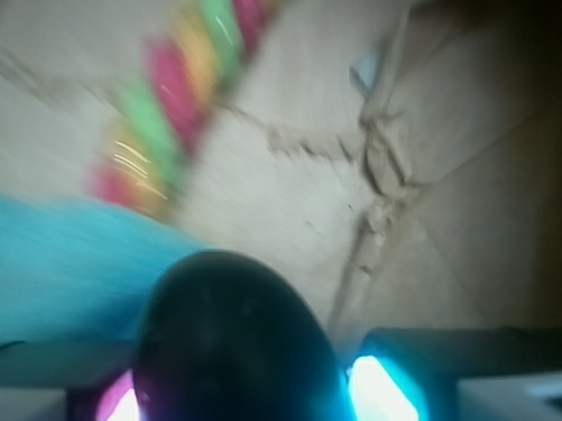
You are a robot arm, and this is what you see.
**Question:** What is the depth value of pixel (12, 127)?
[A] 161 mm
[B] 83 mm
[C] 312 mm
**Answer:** [B] 83 mm

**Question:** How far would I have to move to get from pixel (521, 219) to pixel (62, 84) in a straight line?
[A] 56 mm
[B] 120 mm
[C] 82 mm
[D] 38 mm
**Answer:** [B] 120 mm

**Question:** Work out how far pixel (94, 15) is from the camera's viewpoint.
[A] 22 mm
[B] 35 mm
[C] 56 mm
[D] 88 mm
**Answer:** [D] 88 mm

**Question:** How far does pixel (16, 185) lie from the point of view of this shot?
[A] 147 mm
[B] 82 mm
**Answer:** [B] 82 mm

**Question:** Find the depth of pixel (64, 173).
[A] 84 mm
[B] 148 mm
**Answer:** [A] 84 mm

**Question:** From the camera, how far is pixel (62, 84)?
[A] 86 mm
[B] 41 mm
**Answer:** [A] 86 mm

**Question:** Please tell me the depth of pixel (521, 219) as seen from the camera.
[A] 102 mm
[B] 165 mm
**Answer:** [A] 102 mm

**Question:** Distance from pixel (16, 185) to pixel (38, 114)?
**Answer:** 18 mm

